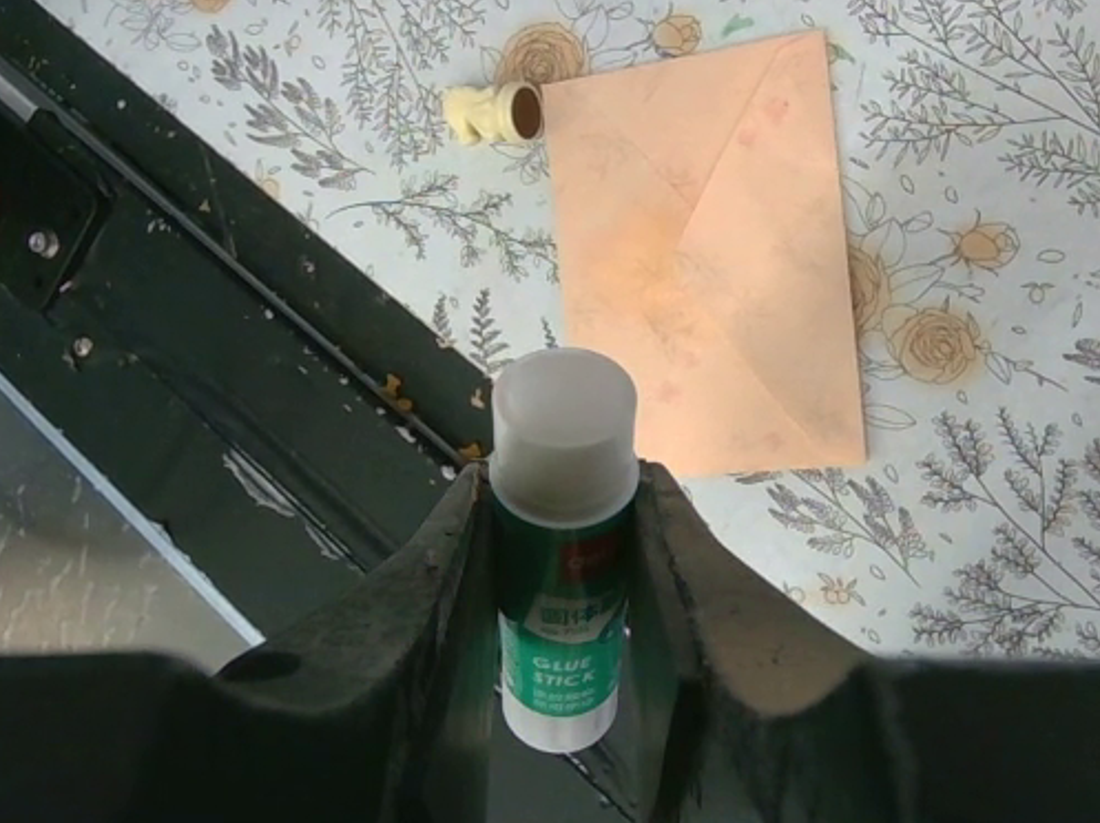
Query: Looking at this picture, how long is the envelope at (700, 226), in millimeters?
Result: About 160 millimeters, I think.
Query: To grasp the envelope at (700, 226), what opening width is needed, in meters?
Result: 0.110 meters
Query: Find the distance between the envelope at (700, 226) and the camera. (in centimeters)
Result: About 36.4 centimeters.
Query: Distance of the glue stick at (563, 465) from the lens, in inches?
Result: It's about 4.5 inches away.
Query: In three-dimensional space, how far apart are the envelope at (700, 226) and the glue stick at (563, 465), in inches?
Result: It's about 10.3 inches.
